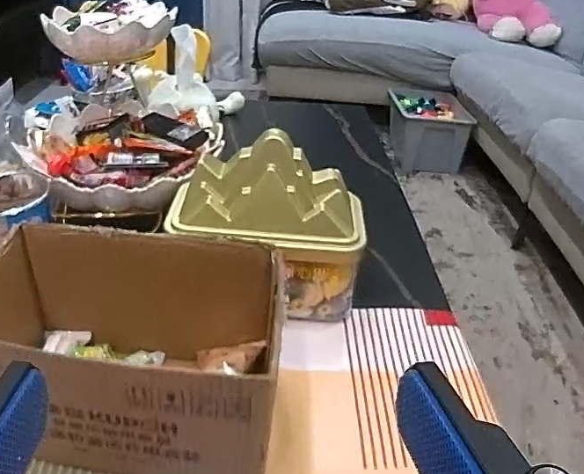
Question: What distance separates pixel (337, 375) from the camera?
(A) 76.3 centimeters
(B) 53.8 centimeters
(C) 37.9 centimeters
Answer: B

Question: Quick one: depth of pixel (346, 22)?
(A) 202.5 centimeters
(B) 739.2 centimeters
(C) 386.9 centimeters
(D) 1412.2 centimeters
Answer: A

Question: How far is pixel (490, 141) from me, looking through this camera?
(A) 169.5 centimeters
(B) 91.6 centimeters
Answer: A

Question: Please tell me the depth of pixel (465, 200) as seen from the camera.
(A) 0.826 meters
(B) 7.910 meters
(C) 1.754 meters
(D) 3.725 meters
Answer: C

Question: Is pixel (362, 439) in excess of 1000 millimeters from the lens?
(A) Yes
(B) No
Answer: B

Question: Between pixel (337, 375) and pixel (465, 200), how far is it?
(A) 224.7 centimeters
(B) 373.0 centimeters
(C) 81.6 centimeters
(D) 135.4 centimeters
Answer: D

